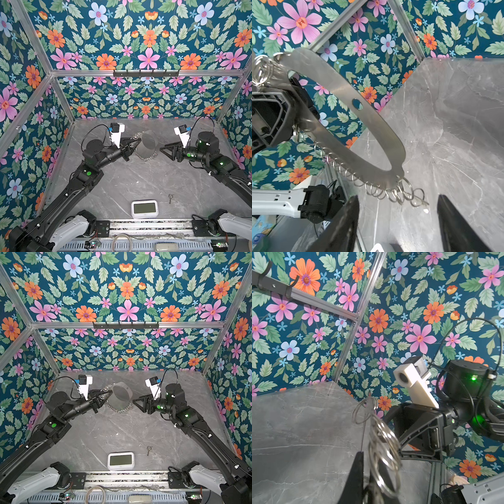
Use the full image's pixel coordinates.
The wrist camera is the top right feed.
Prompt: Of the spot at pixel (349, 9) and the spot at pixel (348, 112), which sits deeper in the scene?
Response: the spot at pixel (348, 112)

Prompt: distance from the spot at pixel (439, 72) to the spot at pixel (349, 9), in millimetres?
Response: 461 millimetres

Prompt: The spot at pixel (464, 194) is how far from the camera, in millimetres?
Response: 316 millimetres

